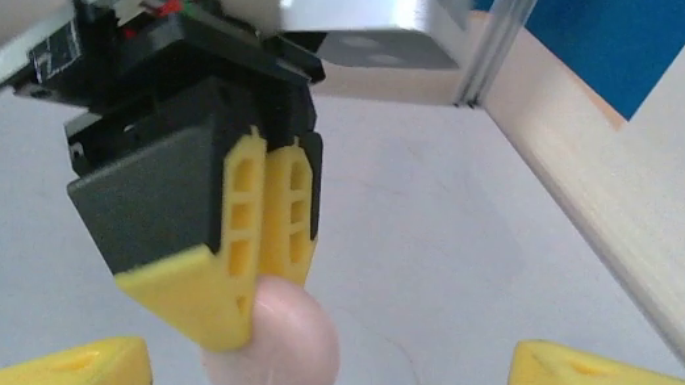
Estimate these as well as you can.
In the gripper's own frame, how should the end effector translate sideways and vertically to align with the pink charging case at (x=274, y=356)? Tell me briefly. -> It's 1.6 cm left and 4.2 cm down.
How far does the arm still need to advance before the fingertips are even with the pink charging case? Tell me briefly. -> 4.2 cm or so.
